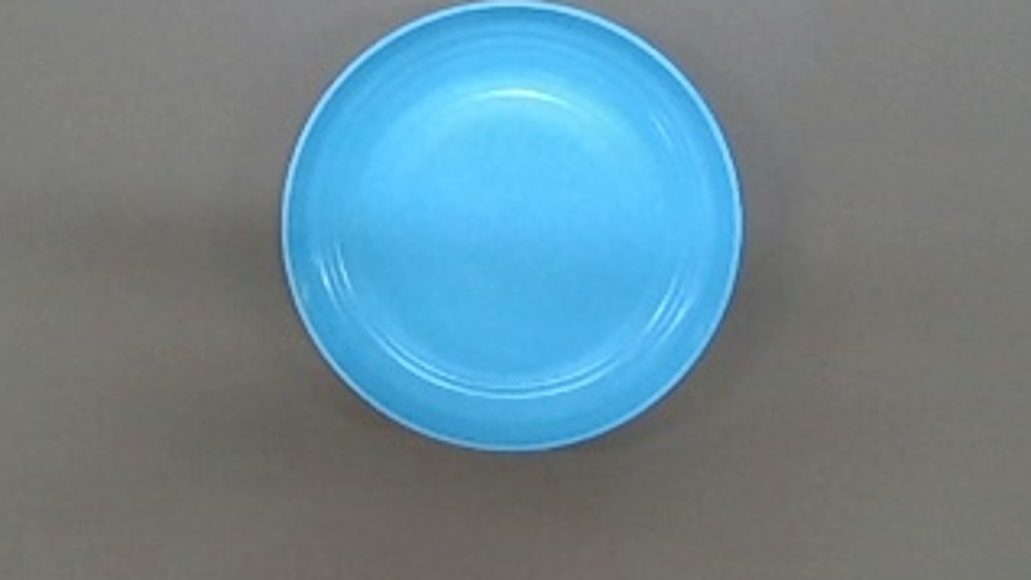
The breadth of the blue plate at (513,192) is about 20 centimetres.
